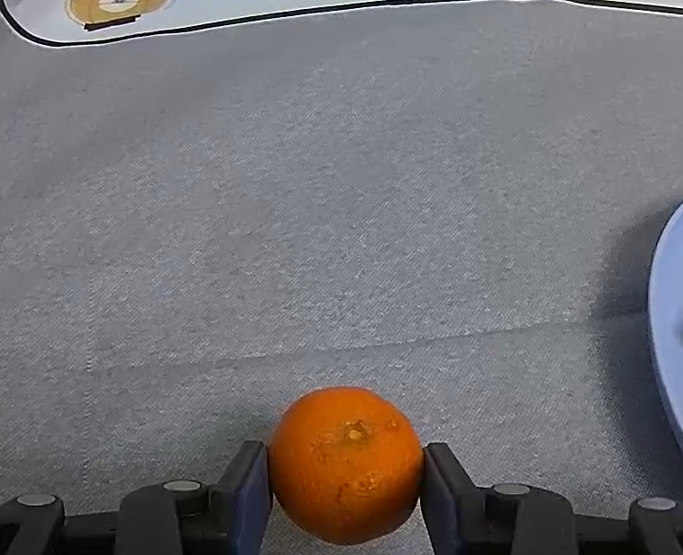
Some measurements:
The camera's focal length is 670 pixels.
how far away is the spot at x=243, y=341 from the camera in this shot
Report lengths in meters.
approx. 0.237 meters

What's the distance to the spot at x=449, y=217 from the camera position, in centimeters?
approx. 27.3 centimeters

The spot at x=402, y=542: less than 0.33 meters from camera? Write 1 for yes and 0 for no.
1

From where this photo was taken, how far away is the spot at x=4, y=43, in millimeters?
approx. 304 millimeters

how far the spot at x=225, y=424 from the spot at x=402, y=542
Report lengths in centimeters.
approx. 7.1 centimeters

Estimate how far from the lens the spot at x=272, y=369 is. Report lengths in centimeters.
approx. 23.1 centimeters

